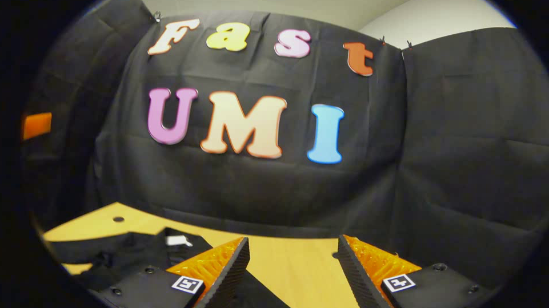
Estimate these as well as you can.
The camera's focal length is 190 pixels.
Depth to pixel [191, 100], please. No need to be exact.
~79 centimetres
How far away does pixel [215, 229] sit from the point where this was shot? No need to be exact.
~81 centimetres
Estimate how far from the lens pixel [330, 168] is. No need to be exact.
~83 centimetres
